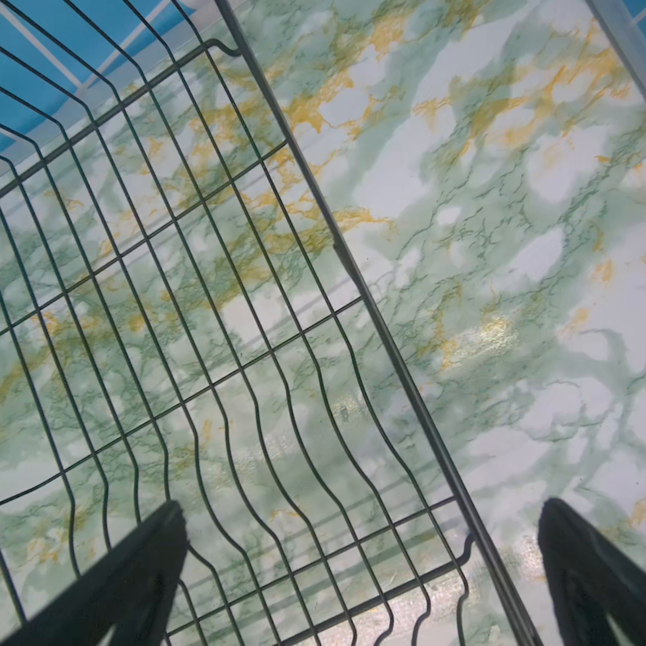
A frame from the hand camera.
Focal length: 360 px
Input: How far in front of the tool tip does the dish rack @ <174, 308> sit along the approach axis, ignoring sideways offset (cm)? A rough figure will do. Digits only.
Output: 20
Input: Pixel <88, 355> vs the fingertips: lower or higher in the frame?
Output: higher
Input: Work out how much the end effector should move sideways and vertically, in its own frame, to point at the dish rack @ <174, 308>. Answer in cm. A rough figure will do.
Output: left: 14, down: 4
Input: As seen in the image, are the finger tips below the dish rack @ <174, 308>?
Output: yes
